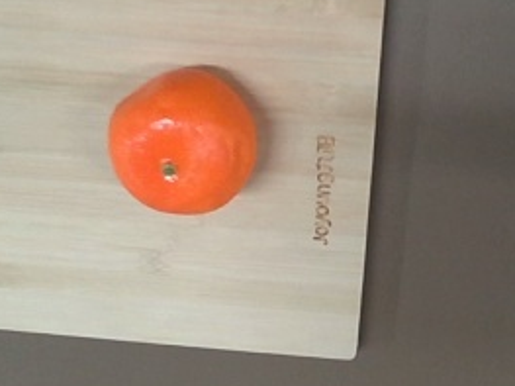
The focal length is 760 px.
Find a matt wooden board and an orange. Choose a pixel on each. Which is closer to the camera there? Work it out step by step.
Matt wooden board: pixel (28, 51), depth: about 41.3 cm
Orange: pixel (185, 130), depth: about 36.9 cm
Comparison: 36.9 < 41.3
Answer: orange
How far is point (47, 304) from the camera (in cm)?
48.9
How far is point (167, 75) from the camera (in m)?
0.396
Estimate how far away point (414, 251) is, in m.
0.471
